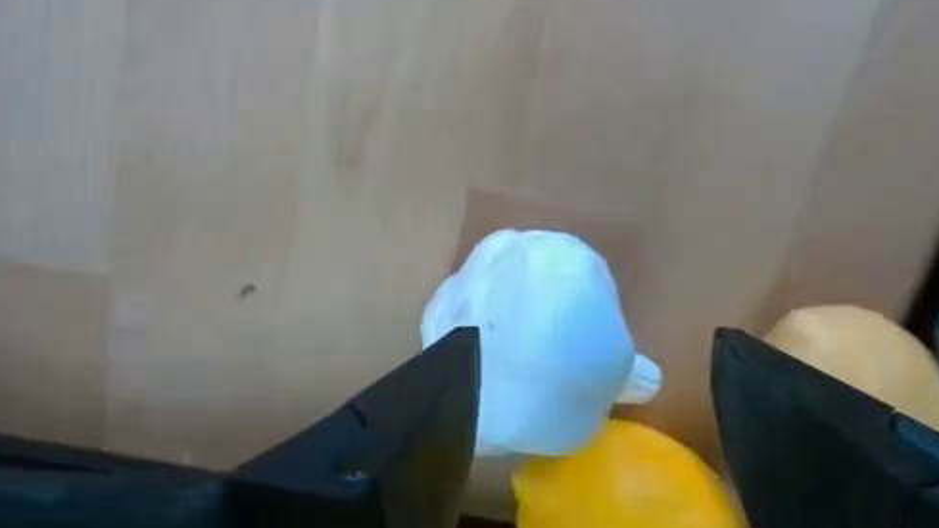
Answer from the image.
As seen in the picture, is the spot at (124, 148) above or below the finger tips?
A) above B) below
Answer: A
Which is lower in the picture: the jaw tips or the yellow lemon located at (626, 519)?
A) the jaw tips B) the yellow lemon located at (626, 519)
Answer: B
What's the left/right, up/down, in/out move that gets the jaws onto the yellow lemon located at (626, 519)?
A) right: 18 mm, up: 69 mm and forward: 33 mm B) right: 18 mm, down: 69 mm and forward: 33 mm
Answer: B
